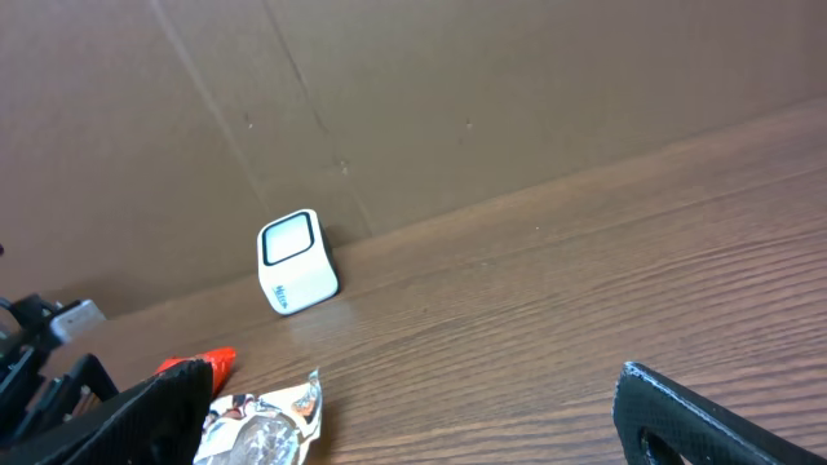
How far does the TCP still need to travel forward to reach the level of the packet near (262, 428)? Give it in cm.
Around 14.9cm
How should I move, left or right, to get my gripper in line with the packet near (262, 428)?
Left
